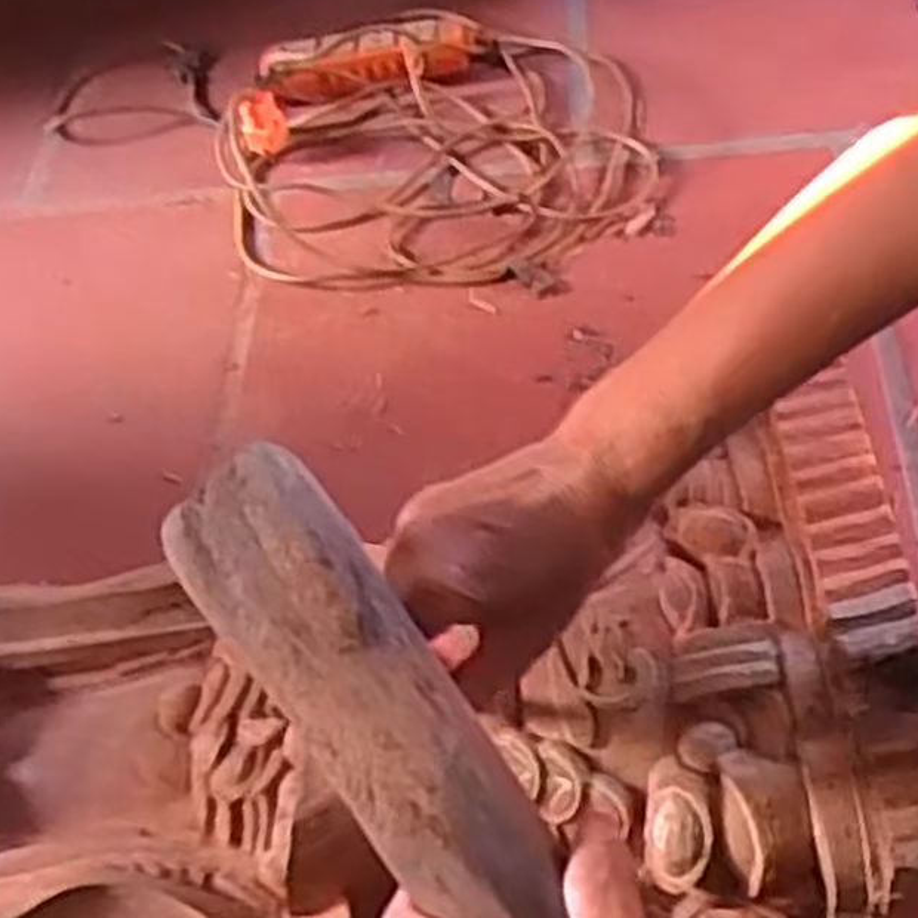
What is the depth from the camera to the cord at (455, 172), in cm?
106.1
